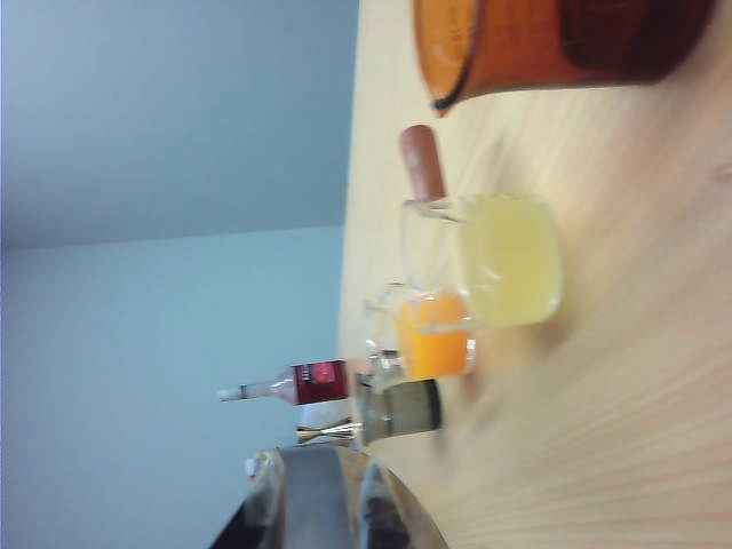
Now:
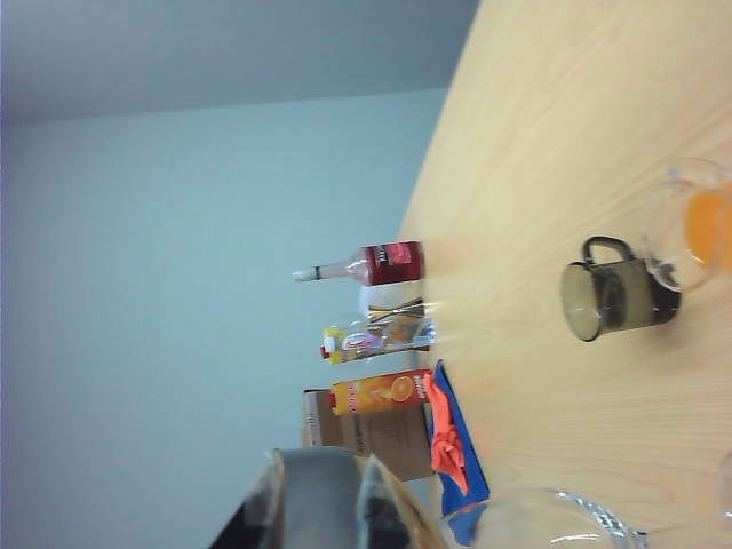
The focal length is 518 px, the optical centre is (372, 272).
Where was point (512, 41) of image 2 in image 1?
[368, 188]
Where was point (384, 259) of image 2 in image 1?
[308, 378]
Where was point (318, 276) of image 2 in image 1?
[244, 395]
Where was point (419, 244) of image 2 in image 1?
[344, 362]
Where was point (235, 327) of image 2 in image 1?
[190, 451]
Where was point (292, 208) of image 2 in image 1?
[260, 330]
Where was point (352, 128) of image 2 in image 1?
[325, 256]
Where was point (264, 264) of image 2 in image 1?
[228, 385]
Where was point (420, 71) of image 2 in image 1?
hidden
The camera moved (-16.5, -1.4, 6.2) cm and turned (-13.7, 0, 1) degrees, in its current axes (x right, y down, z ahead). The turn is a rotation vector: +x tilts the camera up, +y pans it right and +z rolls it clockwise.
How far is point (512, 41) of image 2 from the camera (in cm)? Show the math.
Same point in image 1: (368, 188)
Lens distortion: small
Without the rotation = (368, 188) rotated by (13.7, 0, -1) degrees = (365, 53)
Shift in x = 365 - 512 = -147 px
Pixels from centre = 365 - 372 = -7 px
Depth = (focal length * move right - pixels from centre * move ahead) / shift = (518 * (-16.5) - (-7) * 6.2) / (-147) = (-8547 - (-43.4)) / (-147) = -8503.6 / (-147) = 57.8 cm
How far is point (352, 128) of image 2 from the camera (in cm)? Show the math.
Same point in image 1: (325, 256)
Lens distortion: small
Without the rotation = (325, 256) rotated by (13.7, 0, -1) degrees = (322, 130)
Shift in x = 322 - 352 = -30 px
Pixels from centre = 322 - 372 = -50 px
Depth = (focal length * move right - pixels from centre * move ahead) / shift = (518 * (-16.5) - (-50) * 6.2) / (-30) = (-8547 - (-310)) / (-30) = -8237 / (-30) = 274.6 cm
